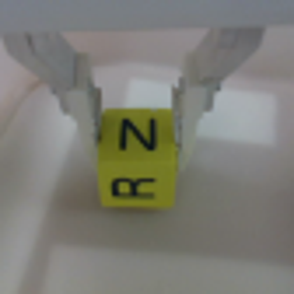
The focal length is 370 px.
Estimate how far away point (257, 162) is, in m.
0.21
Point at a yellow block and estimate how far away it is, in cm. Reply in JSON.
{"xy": [138, 162], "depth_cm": 17.0}
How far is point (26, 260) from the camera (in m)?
0.16
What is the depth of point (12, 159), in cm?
19.9
